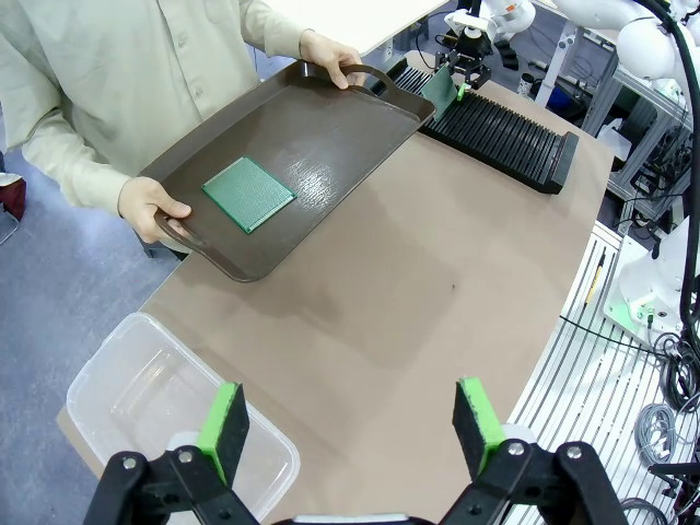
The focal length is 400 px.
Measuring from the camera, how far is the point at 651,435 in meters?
0.612

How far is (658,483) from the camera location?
569 millimetres

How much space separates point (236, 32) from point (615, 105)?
2.217 metres

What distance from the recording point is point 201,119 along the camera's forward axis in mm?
598

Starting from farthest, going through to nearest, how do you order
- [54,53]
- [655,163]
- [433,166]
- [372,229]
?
[655,163] > [433,166] > [372,229] > [54,53]

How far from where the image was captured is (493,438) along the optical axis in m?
0.101

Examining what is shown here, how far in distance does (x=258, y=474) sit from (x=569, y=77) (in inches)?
115.57

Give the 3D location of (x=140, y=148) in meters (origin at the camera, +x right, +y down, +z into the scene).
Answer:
(-0.343, -0.195, 0.563)

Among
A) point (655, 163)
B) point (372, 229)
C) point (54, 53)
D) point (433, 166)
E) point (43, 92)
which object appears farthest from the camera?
point (655, 163)

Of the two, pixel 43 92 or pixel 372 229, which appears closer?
pixel 43 92

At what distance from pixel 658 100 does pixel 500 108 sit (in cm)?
104.0

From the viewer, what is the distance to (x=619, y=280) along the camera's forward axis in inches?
30.15

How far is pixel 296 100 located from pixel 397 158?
0.800ft

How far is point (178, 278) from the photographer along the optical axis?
0.645m

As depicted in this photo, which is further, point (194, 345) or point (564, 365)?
point (564, 365)

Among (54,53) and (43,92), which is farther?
(43,92)

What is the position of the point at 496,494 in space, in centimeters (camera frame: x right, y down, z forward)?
(3.4, 5.3, 7.7)

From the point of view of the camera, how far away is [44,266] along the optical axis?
163.0cm

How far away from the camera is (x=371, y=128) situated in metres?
0.563

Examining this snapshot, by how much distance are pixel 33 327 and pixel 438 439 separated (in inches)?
76.74

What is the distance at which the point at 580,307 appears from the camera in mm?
761

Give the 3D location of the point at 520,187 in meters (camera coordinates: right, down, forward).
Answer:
(0.340, -0.160, 0.731)

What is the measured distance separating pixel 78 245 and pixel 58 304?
324mm
